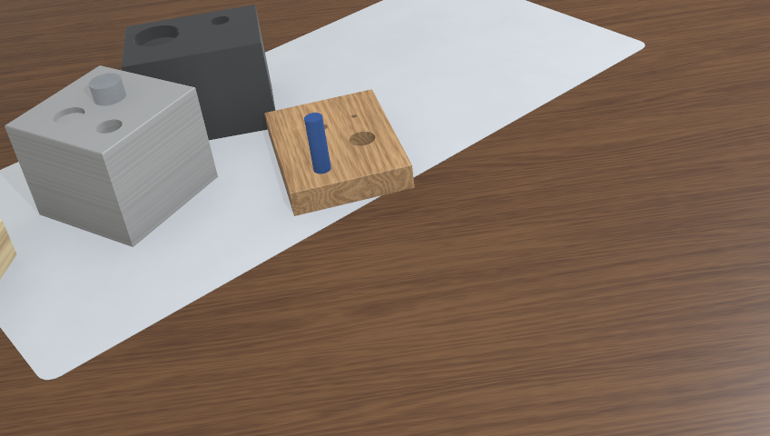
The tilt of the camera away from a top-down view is 54 degrees.
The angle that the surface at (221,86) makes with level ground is 90 degrees.
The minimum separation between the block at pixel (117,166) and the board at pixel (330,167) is 4.0 cm.
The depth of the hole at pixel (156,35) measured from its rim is 0.9 cm.
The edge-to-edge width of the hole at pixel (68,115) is 1.9 cm.
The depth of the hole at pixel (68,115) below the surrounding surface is 0.4 cm.
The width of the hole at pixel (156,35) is 3.2 cm.
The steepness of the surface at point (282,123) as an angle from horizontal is 0 degrees.
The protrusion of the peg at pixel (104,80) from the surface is 1.2 cm.
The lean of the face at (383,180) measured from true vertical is 0 degrees.
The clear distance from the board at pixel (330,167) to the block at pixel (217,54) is 0.6 cm.
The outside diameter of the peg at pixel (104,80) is 2.0 cm.
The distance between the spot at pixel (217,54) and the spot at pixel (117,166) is 12.1 cm.
